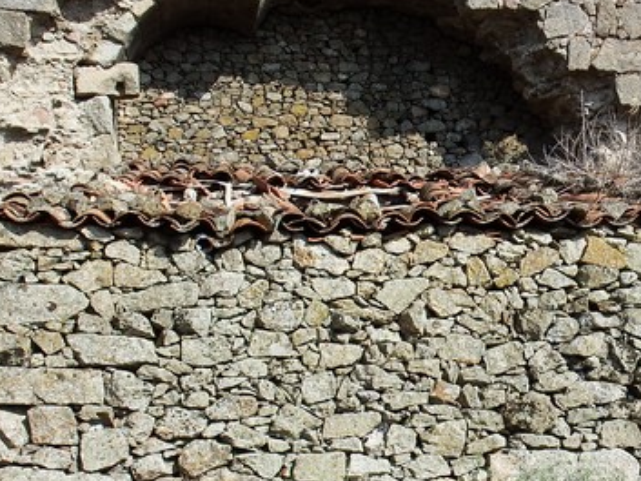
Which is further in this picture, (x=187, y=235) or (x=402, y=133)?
(x=402, y=133)

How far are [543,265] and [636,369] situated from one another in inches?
32.5

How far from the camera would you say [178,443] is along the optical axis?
503 cm

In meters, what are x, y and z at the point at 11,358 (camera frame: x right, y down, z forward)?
(-1.69, 0.65, 4.93)

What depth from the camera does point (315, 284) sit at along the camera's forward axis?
5.24 m

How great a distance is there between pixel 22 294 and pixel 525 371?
2.92 m

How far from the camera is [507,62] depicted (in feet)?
32.1

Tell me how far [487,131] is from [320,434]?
5.63 m

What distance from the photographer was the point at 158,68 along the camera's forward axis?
9634mm

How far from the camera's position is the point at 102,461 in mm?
4934

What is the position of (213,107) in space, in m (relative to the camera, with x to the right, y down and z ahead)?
(-1.13, -1.39, 9.59)

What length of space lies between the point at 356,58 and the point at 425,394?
18.0 feet

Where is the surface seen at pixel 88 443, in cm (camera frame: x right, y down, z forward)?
(-127, 111, 493)

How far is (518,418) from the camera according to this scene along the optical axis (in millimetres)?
5379

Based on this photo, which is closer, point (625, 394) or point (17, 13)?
point (625, 394)

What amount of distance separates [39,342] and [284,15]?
5944 millimetres

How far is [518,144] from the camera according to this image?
9.47 meters

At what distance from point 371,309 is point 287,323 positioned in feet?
1.62

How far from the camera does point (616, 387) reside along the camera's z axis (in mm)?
5496

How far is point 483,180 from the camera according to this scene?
21.1 ft

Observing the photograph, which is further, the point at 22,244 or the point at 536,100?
the point at 536,100
